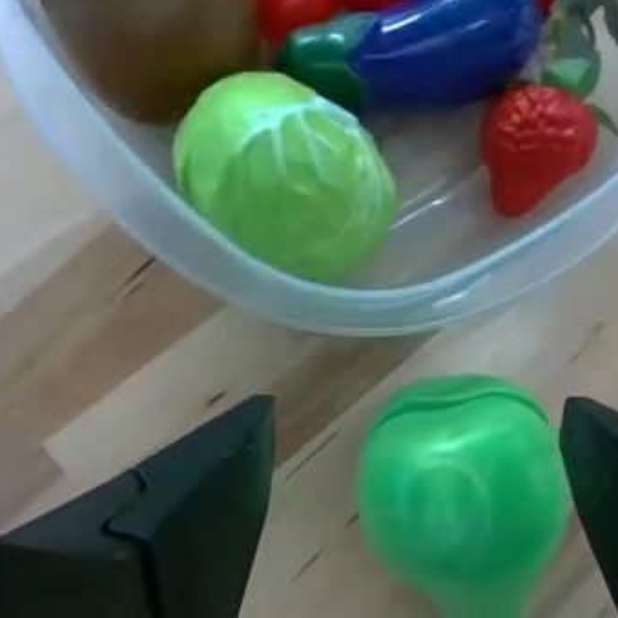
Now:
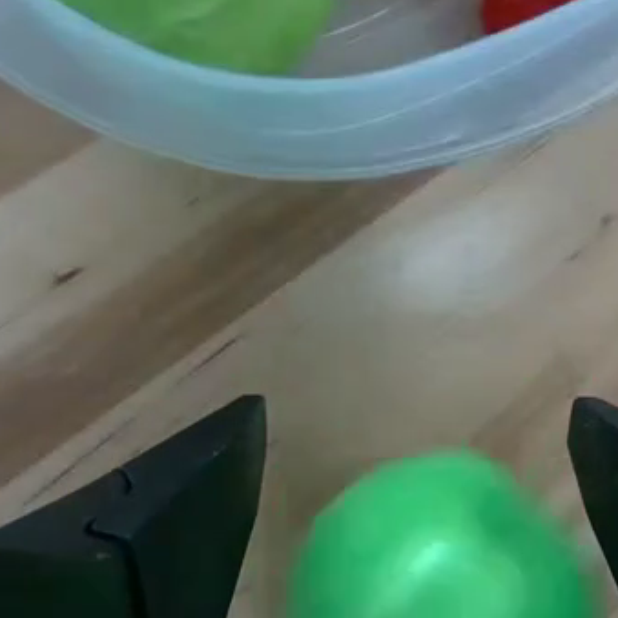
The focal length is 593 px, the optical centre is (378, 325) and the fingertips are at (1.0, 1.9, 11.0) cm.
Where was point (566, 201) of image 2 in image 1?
[566, 316]
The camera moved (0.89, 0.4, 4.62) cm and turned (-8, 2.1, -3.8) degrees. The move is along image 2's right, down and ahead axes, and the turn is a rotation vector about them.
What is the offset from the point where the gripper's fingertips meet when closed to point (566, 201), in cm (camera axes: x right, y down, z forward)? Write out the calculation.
Same point in image 1: (566, 316)
Lens distortion: small
Without the rotation = (566, 316) rotated by (8, -2.1, 3.8) degrees = (547, 245)
Parallax in y = 245 - 201 = 44 px
Pixels from centre = 245 - 325 = -80 px
Depth = (focal length · move down - pixels from centre · move ahead) / parallax = (593 · 0.4 - (-80) · 4.62) / 44 = (237.2 - (-369.6)) / 44 = 606.8 / 44 = 13.8 cm
Right of the camera = (x - centre x) · depth / focal length = (566 - 378) · 13.8 / 593 = 4.4 cm
Down from the camera = (y - centre y) · depth / focal length = (201 - 325) · 13.8 / 593 = -2.9 cm
From the fingertips = (right, down, depth) - fingertips = (4.4, -2.9, 13.8) - (1.0, 1.9, 11.0) = (3.4, -4.8, 2.8) cm
Is that point where the fingertips would close? no
